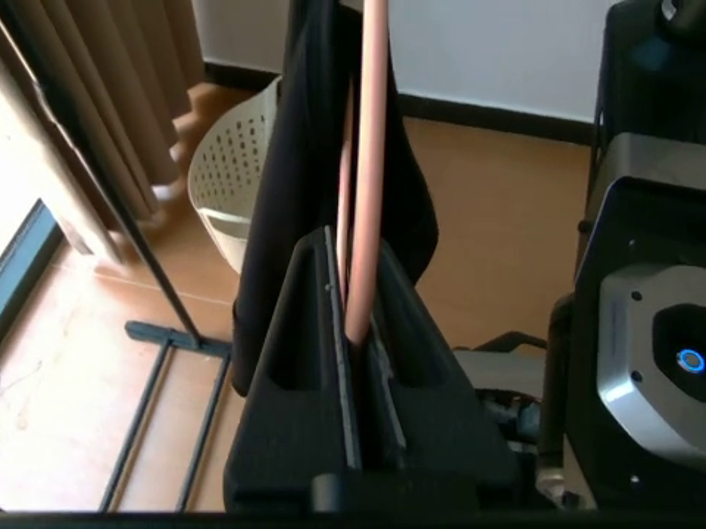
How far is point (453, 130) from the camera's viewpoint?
5.583 ft

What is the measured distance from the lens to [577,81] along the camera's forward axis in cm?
153.0

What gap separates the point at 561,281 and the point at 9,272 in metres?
1.595

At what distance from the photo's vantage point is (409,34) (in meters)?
1.457

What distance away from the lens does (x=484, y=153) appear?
5.436 feet

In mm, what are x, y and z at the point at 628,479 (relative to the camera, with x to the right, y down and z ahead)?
(177, 140, 323)

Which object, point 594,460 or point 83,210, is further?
point 83,210

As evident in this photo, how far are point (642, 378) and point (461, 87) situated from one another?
1.438m

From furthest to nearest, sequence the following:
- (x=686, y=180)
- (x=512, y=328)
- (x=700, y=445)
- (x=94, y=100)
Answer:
1. (x=512, y=328)
2. (x=94, y=100)
3. (x=686, y=180)
4. (x=700, y=445)

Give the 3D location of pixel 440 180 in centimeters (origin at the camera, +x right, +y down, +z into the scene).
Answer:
(27.8, -27.5, 158.6)

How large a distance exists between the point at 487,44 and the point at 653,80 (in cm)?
111.4

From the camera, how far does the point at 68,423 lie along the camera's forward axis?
3.667 ft

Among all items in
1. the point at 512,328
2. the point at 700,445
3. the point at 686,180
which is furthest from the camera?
the point at 512,328

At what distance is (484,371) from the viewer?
994 mm

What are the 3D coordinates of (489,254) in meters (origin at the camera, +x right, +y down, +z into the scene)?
(0.394, -0.028, 1.448)

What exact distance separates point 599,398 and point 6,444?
1.309 m

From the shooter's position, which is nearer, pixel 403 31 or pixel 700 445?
pixel 700 445

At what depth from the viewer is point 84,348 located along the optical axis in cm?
122.3

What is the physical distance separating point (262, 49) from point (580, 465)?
1634 millimetres

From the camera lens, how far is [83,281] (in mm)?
1332

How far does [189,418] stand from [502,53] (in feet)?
4.496

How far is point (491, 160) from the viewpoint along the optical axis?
1639 millimetres

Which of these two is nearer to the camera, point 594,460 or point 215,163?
point 594,460
